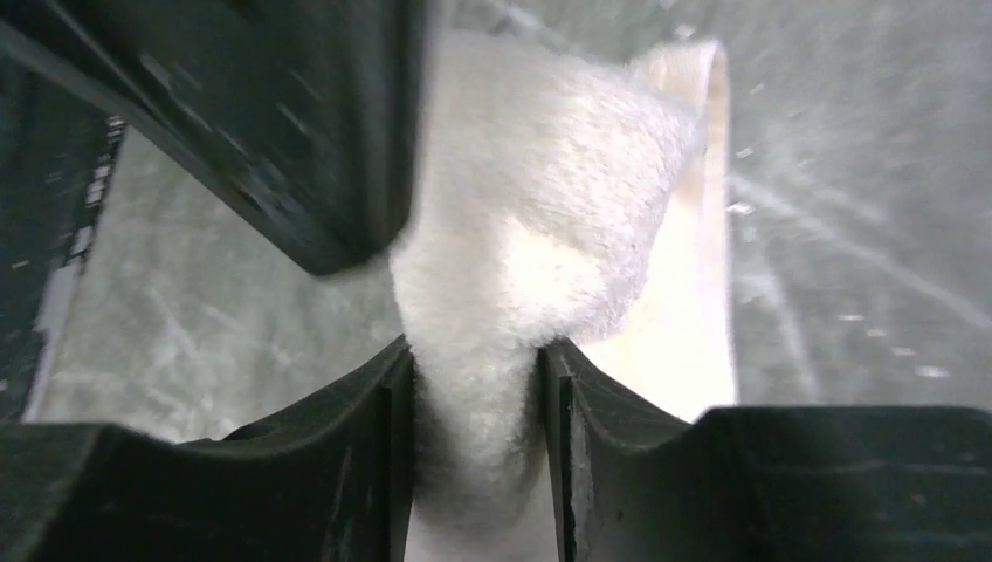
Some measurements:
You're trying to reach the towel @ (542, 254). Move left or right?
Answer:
Right
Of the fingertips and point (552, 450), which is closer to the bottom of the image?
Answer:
Point (552, 450)
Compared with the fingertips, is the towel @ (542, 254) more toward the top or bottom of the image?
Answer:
Top
